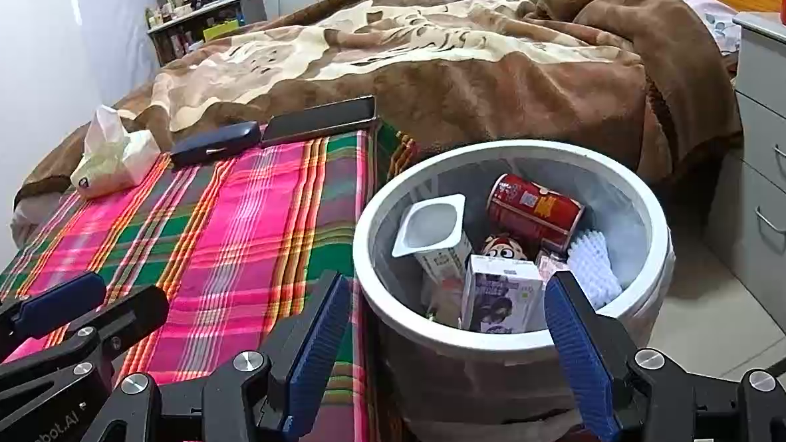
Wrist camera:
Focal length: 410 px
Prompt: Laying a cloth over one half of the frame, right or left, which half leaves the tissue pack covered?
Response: left

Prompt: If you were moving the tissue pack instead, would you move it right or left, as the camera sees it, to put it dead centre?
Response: right

